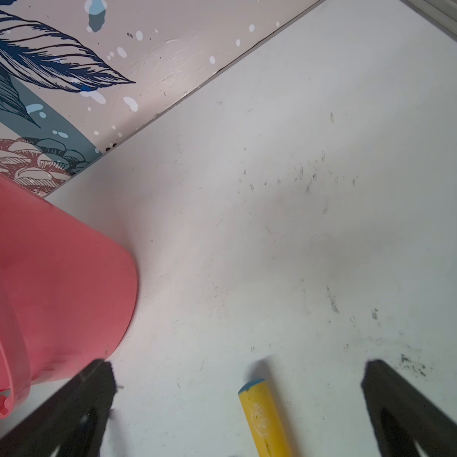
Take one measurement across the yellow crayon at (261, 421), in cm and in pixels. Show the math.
Real span ~ 2.4 cm
Edge pixels: (249, 426), (278, 416)
Span in the image = sqrt((278 - 249)**2 + (426 - 416)**2) = 31 px
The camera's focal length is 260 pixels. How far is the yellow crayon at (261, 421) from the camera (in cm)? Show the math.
Distance from the camera = focal length * real span / span in the image = 260 * 2.4 / 31 = 20.1 cm
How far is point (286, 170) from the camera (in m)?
0.298
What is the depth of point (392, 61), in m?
0.292
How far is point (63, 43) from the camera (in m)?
0.390
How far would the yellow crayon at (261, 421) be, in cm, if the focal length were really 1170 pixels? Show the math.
Distance from the camera = focal length * real span / span in the image = 1170 * 2.4 / 31 = 90.6 cm
